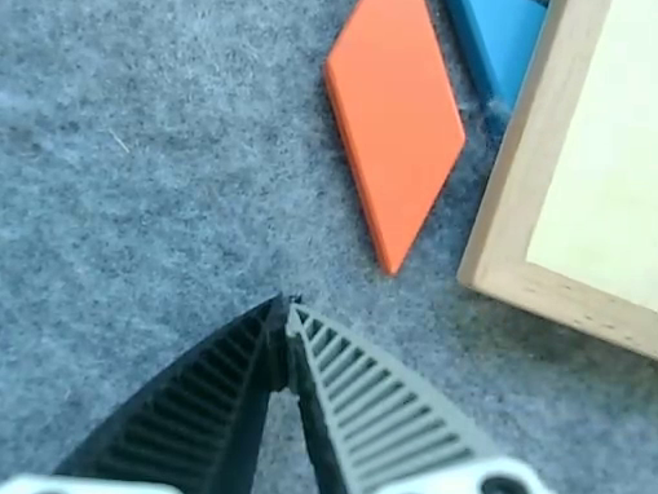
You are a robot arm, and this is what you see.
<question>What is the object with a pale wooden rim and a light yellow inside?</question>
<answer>A shallow wooden tray or frame</answer>
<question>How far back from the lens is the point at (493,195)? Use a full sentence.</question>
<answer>The point at (493,195) sits 12.5 centimeters from the camera.</answer>
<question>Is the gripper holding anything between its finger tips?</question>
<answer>No, nothing</answer>
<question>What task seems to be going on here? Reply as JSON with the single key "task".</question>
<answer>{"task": "picking up flat shaped pieces, perhaps to place them in a wooden tray"}</answer>
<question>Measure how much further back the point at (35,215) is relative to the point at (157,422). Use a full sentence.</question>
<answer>In this image, the point at (35,215) is behind the point at (157,422) by roughly 3.4 centimeters.</answer>
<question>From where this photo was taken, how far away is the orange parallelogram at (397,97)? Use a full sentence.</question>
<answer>The estimated depth of the orange parallelogram at (397,97) from the camera is 12.6 centimeters.</answer>
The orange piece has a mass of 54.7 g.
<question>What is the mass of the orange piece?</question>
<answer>The orange piece has a mass of 54.7 g.</answer>
